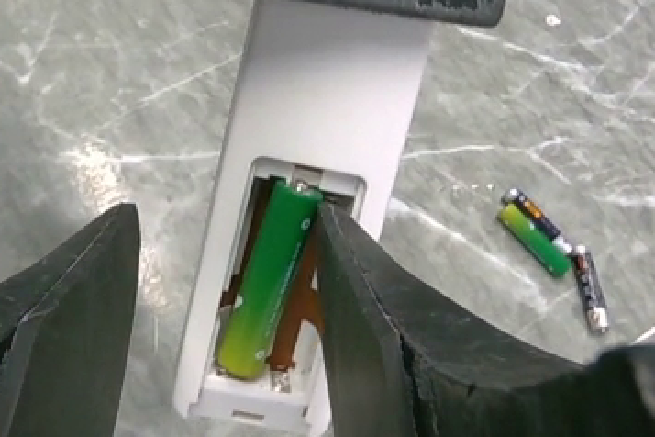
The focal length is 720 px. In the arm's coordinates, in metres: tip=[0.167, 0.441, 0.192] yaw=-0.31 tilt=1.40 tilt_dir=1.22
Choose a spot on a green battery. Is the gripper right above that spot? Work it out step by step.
Green battery: at (292, 210)
Going straight down, the gripper lands at: (225, 221)
Gap right in the picture ≈ 0.013 m
Gap up in the picture ≈ 0.001 m
Picture right, in the arm's axes = (cos(yaw), sin(yaw)) = (cos(-0.31), sin(-0.31)) = (0.952, -0.305)
Picture up, in the arm's axes = (-sin(yaw), cos(yaw)) = (0.305, 0.952)
Move = gap right · picture right + gap up · picture up = 0.013 · (0.952, -0.305) + 0.001 · (0.305, 0.952) = (0.013, -0.003) m
Goal = tip + move = (0.167, 0.441) + (0.013, -0.003) = (0.180, 0.438) m
Distance to move = √(0.013² + (-0.003)²) = 0.013 m
Lined up (within 0.02 m)? 0.013 < 0.02, so yes
